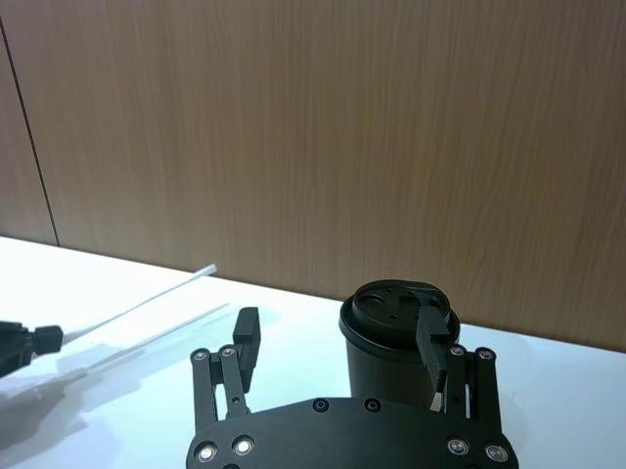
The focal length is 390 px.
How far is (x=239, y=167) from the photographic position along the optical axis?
1.552ft

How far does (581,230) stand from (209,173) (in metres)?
0.420

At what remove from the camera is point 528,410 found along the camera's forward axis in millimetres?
336

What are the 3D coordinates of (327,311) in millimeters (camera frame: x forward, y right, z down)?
(471, 15, 94)

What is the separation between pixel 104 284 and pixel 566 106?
0.580m

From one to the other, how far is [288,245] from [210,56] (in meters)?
0.240

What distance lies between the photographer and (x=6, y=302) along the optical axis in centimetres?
48.7

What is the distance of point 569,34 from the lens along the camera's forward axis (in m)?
0.324

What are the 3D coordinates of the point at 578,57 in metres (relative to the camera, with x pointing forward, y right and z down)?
(0.328, 0.227, -0.153)

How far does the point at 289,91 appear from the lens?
41.9cm

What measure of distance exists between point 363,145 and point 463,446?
0.347 metres

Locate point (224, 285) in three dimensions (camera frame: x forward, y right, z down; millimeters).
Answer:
(527, -124, 70)

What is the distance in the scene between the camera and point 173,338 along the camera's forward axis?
41.8cm

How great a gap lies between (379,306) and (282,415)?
0.185 meters

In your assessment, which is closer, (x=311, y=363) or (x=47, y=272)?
(x=311, y=363)

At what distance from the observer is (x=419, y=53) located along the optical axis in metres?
0.365

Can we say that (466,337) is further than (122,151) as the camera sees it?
No

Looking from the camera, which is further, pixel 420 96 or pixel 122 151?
pixel 122 151

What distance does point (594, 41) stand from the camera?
32.1 centimetres

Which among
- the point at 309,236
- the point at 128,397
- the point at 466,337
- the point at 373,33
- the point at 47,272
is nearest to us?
the point at 128,397

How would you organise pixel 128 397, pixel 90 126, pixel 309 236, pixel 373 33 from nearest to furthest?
1. pixel 128 397
2. pixel 373 33
3. pixel 309 236
4. pixel 90 126

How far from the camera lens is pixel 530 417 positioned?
32.9 centimetres

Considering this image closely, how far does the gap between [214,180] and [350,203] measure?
0.586 ft
